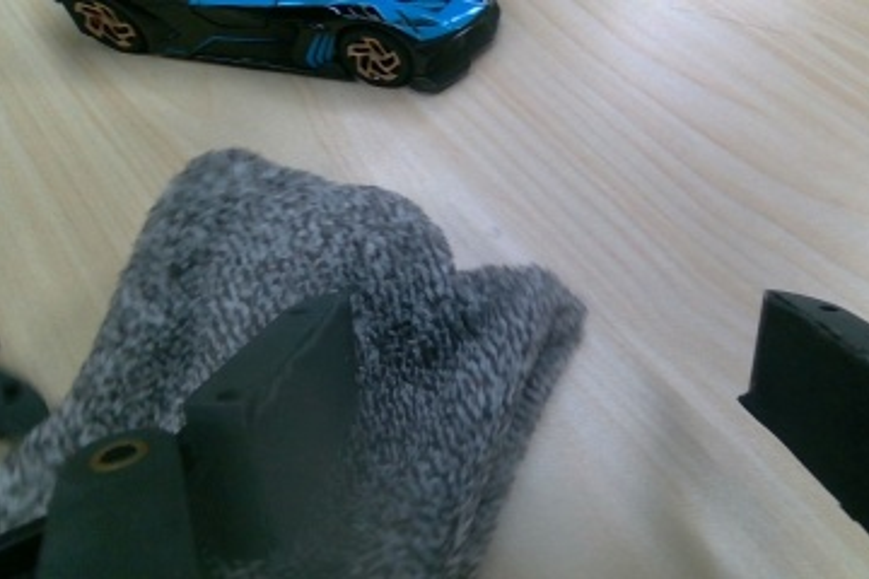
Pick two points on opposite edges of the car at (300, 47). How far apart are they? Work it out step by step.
Real span ≈ 12.7 cm
Endpoints: (109, 47), (486, 47)
Span in pixels = 486 − 109 = 377 px
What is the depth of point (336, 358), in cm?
8.6
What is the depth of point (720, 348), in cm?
13.4
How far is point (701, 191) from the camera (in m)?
0.156
